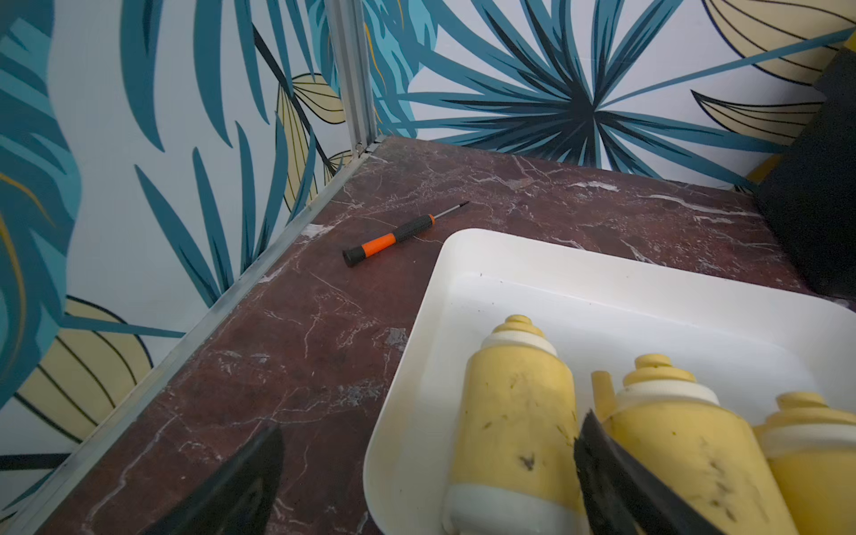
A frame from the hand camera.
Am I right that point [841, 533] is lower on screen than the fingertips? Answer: Yes.
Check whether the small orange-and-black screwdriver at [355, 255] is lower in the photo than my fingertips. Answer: No.
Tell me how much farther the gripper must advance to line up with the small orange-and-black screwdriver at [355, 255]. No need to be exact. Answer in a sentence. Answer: The small orange-and-black screwdriver at [355, 255] lies ahead of the gripper tips, along the gripper axis, by 0.18 m.
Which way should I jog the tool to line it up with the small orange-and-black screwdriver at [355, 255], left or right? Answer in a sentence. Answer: To line up with the small orange-and-black screwdriver at [355, 255], the gripper must shift left.
